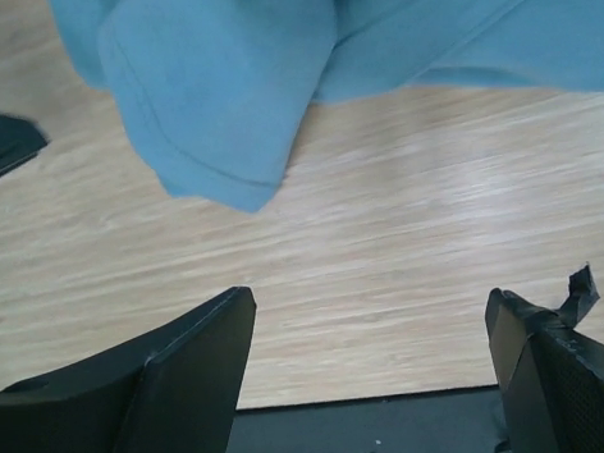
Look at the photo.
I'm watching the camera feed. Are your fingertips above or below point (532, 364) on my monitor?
The fingertips appear above point (532, 364) in the picture.

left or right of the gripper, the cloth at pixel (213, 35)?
Left, no doubt.

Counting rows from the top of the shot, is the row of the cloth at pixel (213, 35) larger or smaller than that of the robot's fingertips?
The row number is smaller for the cloth at pixel (213, 35).

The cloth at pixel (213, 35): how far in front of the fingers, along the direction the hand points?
I'd say 10.6 centimetres.

